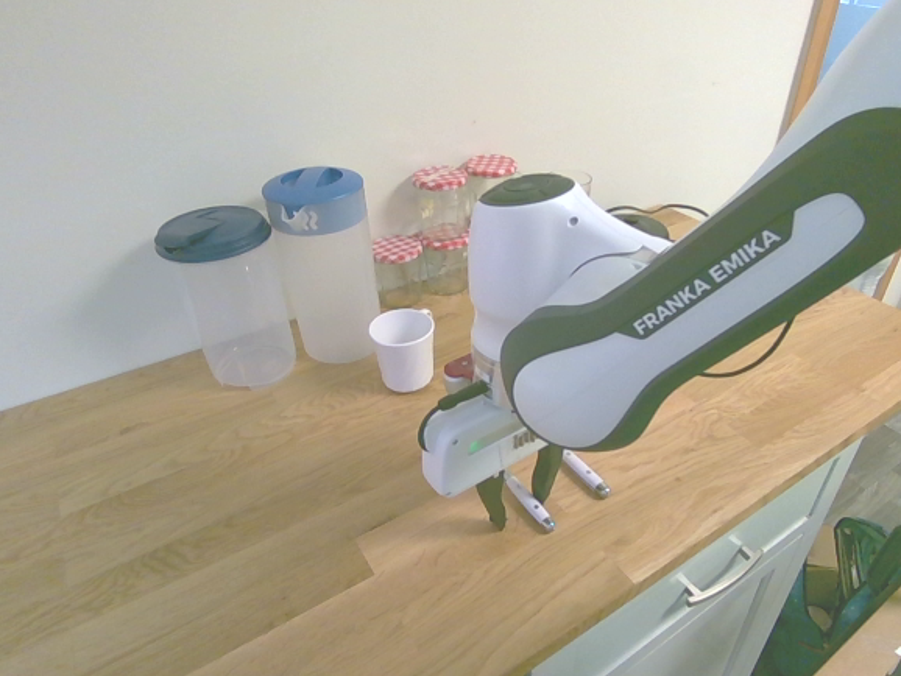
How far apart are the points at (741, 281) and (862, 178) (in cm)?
6.3
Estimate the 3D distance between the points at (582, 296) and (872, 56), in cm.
17.6
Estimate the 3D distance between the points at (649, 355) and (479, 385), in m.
0.205
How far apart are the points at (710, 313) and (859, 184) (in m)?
0.082
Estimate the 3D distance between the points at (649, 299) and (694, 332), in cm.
2.8
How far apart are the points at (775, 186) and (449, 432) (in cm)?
30.2
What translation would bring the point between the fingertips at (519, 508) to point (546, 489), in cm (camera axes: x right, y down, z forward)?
2.8, -2.0, 0.0
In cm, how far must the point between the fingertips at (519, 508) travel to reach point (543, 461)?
5.9
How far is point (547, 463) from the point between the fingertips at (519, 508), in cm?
6.2
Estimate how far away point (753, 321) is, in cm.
29.3
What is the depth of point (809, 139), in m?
0.266
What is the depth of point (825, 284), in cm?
27.5
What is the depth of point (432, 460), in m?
0.504
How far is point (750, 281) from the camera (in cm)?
28.5
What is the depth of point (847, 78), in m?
0.268
